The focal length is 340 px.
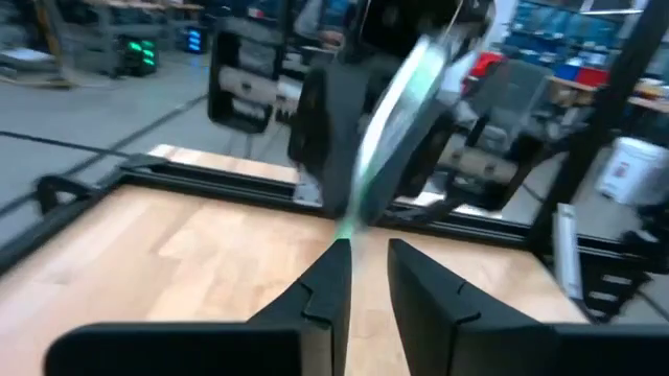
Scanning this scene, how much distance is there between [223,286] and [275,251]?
95 millimetres

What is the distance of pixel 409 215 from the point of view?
0.592 meters

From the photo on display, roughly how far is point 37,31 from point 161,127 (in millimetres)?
2176

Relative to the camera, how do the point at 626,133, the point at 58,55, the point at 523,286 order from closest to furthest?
the point at 523,286, the point at 58,55, the point at 626,133

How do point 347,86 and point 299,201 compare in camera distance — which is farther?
point 299,201

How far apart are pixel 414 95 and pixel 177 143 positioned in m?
2.919

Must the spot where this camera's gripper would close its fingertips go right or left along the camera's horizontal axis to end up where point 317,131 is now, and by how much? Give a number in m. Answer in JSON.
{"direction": "left", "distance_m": 0.020}

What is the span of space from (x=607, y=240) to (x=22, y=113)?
3.696m

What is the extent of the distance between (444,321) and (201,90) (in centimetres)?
469.7

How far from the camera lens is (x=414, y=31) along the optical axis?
178 mm

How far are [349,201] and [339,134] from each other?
38mm

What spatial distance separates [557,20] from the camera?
14.014 ft

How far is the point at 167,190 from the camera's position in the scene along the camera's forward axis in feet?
1.822

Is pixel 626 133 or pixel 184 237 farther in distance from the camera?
pixel 626 133

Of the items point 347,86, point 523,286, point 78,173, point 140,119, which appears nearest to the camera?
point 347,86

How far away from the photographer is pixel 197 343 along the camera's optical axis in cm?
3.6

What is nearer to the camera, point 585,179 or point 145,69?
point 585,179

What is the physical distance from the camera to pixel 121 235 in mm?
440

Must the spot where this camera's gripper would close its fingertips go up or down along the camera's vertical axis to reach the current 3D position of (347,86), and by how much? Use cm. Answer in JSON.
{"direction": "up", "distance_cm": 6.9}

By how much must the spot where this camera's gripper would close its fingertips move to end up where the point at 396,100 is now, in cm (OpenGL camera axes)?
(1.4, 5.6, -2.7)

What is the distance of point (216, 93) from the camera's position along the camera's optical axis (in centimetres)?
18.6

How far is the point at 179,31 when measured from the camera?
16.742 feet

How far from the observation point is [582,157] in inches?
20.82

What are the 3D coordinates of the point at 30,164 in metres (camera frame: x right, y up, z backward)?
(-1.876, 0.166, -2.048)

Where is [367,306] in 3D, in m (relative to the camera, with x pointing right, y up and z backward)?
(0.037, -0.142, -0.418)

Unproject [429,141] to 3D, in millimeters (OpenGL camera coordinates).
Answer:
(46, 25, -169)

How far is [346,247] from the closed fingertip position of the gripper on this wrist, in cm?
1.4
